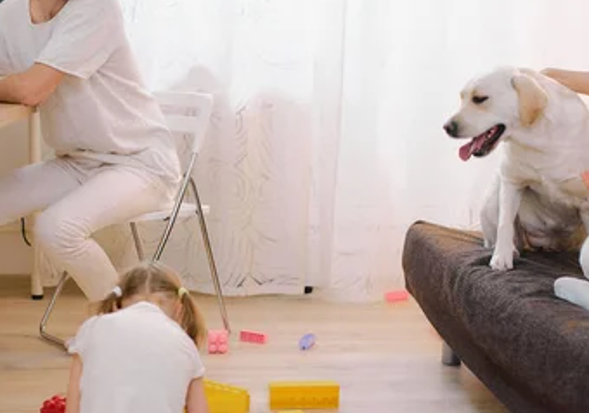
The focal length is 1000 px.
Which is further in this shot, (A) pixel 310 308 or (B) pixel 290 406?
(A) pixel 310 308

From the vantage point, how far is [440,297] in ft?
8.28

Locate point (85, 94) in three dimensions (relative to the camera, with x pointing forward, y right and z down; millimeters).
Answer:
(2770, -571, -305)

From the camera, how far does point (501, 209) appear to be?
254cm

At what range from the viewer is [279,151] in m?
3.59

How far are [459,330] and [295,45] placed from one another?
1.48m

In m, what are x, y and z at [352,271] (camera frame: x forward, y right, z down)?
(3.62, 0.21, 0.23)

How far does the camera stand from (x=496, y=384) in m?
2.20

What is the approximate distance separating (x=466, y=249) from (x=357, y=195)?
1014 mm

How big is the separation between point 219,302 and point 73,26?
1.10 metres

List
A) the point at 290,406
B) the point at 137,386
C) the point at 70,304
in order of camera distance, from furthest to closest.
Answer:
the point at 70,304
the point at 290,406
the point at 137,386

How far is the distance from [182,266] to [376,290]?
0.71 m

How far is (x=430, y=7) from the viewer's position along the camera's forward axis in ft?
11.8

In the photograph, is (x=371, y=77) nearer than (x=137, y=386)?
No

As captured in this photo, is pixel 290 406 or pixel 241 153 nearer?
pixel 290 406

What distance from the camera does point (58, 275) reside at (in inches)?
142

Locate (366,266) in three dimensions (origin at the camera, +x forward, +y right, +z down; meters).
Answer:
(3.62, 0.26, 0.22)

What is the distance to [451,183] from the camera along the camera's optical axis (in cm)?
368

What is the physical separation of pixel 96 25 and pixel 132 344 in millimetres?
1164

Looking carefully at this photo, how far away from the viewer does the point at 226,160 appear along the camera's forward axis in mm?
3557

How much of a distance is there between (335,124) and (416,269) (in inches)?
37.2

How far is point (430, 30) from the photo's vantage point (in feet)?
11.8

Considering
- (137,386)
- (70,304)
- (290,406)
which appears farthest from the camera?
(70,304)
